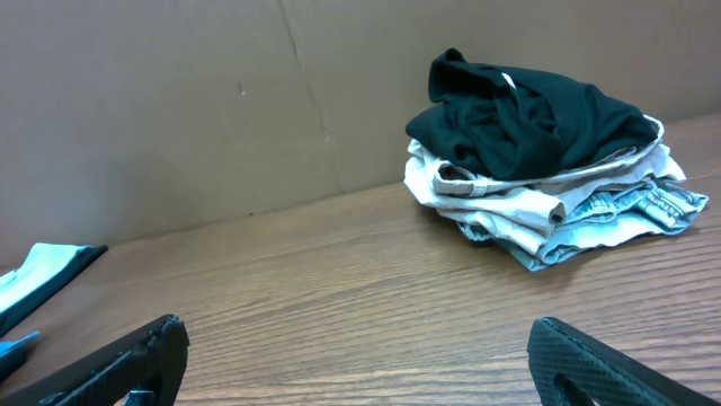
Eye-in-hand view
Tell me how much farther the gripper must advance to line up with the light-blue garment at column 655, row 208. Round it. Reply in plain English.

In the gripper's forward direction, the gap from the tips to the light-blue garment at column 655, row 208 measures 24 cm.

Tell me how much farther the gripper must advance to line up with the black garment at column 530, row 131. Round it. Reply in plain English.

In the gripper's forward direction, the gap from the tips to the black garment at column 530, row 131 measures 27 cm.

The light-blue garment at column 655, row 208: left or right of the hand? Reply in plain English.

Relative to the gripper, the light-blue garment at column 655, row 208 is on the right.

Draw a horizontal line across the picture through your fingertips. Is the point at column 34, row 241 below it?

No.

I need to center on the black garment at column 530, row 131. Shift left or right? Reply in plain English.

For alignment with the black garment at column 530, row 131, the direction of travel is right.

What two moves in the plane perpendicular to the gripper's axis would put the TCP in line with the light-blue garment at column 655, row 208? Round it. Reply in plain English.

To line the gripper up with the light-blue garment at column 655, row 208 in its own frame, it should move 28 cm right and 8 cm down.

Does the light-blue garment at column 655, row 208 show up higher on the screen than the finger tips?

Yes.

